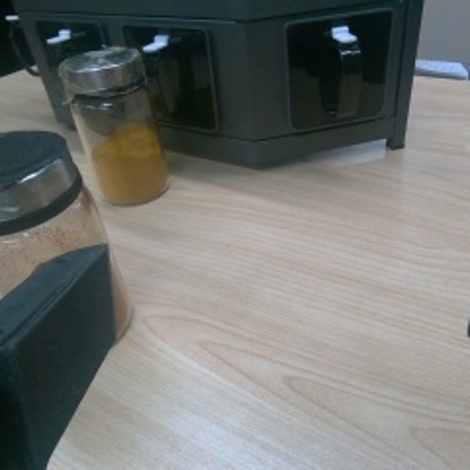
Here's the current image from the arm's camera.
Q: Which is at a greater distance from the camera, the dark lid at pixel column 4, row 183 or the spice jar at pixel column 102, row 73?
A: the spice jar
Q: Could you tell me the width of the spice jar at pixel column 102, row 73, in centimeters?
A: 5.5 cm
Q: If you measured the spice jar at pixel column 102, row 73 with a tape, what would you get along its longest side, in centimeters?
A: 11.7 cm
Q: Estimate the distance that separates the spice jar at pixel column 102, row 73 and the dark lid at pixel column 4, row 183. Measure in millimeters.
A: 161 mm
